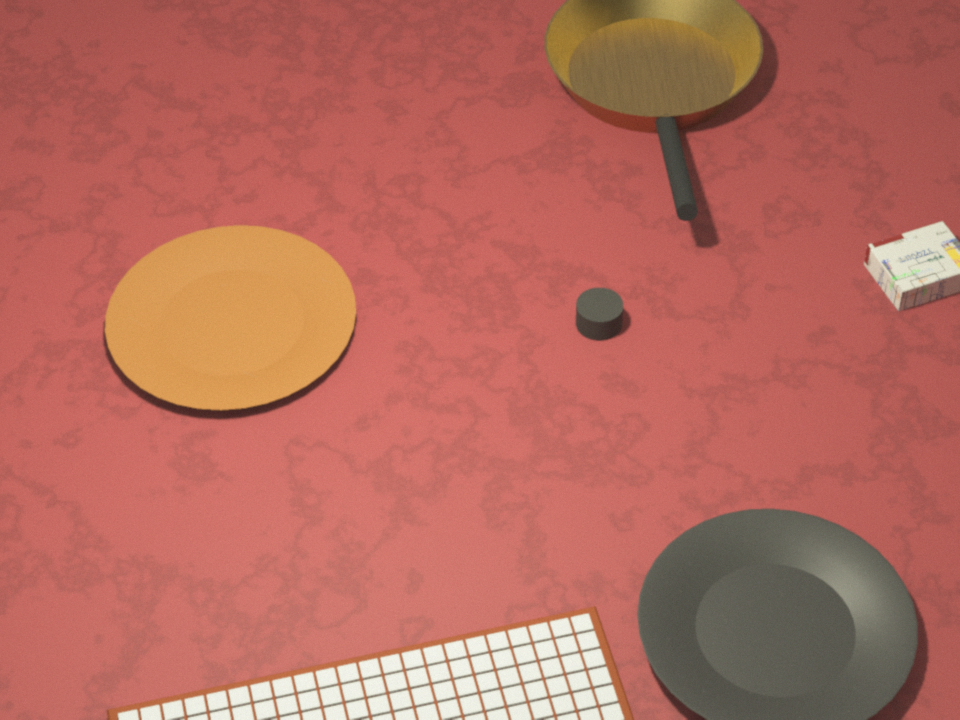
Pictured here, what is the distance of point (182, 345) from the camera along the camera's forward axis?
2.103m

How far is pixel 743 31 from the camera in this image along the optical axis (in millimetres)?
2367

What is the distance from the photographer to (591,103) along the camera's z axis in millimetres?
2274

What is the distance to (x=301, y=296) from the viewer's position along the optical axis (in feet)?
7.032

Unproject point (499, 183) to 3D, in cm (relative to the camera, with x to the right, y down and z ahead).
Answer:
(2.1, -18.7, 225.6)

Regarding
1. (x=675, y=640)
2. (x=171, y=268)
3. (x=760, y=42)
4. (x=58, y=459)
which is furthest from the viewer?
(x=760, y=42)

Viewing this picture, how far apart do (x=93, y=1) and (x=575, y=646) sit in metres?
1.053

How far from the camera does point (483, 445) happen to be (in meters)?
2.019

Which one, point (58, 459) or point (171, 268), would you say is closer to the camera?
point (58, 459)

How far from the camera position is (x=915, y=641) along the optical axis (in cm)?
184.3

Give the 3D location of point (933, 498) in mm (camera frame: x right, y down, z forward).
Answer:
(420, 128, 1970)

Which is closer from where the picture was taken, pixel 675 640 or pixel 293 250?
pixel 675 640

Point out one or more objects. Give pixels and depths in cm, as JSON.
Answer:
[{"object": "plate", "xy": [777, 619], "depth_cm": 187.8}, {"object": "cap", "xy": [599, 314], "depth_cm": 209.0}]

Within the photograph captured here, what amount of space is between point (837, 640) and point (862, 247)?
0.491m

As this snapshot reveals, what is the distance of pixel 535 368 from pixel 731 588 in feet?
1.040

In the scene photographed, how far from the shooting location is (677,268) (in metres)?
2.169

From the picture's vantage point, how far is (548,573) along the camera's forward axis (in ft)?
6.296

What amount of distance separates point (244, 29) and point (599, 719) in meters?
1.000
